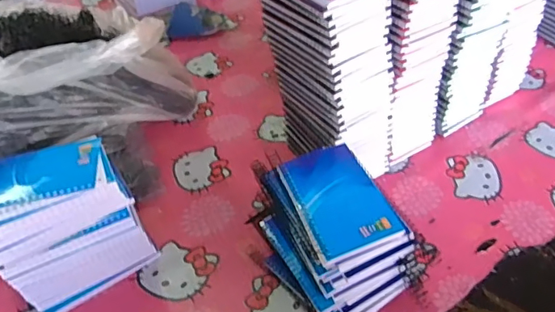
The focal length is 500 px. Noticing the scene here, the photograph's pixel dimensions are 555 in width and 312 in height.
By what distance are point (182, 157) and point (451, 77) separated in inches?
16.11

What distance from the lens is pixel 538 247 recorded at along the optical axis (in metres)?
0.604

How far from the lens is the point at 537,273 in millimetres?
579

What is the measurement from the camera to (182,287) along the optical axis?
61.1 cm

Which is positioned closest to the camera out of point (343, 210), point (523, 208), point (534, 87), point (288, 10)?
point (343, 210)

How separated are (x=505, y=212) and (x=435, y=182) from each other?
0.323ft

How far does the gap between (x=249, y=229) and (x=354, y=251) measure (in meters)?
0.213

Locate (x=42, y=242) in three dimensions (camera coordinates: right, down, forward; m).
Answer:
(-0.239, 0.085, 0.555)

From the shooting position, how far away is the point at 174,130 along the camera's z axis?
32.47 inches

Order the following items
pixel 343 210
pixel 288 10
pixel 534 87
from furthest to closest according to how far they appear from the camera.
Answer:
pixel 534 87 → pixel 288 10 → pixel 343 210

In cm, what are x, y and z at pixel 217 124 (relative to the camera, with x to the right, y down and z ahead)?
(-9.5, -5.4, 83.1)

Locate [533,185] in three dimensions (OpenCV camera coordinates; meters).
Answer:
(0.358, 0.041, 0.682)

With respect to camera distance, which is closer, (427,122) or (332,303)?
(332,303)

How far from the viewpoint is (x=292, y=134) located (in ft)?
2.387

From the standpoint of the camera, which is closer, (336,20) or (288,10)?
(336,20)

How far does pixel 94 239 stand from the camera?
586 mm

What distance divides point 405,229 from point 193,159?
0.383m

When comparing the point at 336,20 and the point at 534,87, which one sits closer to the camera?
the point at 336,20

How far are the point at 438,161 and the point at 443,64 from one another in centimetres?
15.0

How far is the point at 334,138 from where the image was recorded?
616mm

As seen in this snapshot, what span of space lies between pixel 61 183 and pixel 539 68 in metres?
0.801

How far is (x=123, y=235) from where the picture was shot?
0.597m

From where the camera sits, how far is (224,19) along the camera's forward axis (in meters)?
1.075
